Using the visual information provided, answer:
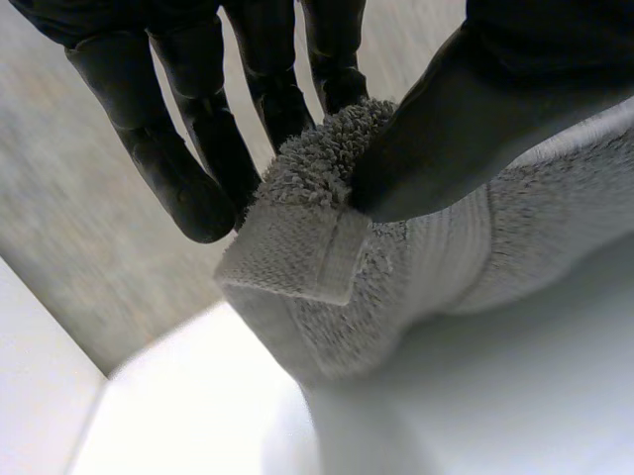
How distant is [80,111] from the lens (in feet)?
1.831

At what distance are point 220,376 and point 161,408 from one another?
0.267ft

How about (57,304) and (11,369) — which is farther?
(57,304)

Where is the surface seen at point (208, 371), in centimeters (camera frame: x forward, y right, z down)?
(50.7, -14.3, 17.1)

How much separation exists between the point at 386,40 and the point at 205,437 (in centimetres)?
66.0

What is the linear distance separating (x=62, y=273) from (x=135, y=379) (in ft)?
0.647

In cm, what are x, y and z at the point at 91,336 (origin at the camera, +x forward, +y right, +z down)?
(61.8, -36.3, 15.4)

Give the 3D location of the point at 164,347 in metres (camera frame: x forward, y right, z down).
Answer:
(0.616, -0.243, 0.171)

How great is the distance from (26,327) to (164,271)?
0.196 m

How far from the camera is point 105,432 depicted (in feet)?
1.594

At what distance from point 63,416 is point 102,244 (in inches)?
9.57

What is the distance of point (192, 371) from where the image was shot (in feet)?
1.719

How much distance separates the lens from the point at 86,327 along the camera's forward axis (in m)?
0.614

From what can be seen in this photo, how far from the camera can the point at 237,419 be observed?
0.400 meters

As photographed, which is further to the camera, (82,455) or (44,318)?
(44,318)

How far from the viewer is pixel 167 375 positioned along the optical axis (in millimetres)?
542

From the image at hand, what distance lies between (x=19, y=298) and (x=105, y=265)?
0.117 meters

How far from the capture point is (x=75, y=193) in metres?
0.575

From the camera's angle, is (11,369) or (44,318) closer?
(11,369)

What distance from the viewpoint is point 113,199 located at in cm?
59.2

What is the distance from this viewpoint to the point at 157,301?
0.639 meters
